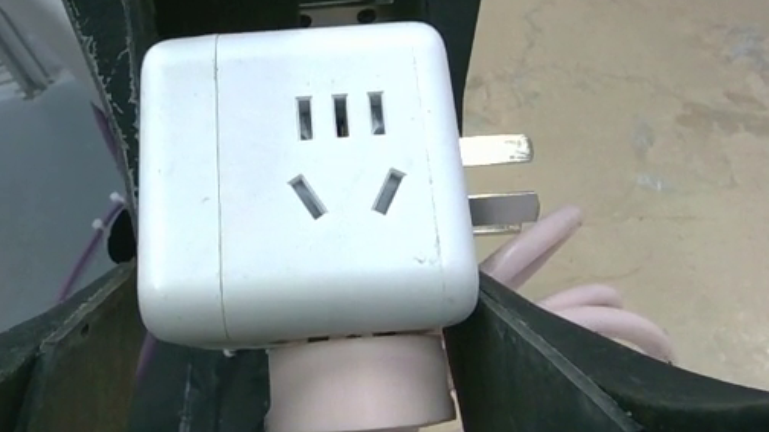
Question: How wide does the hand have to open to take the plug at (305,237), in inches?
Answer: 2.2

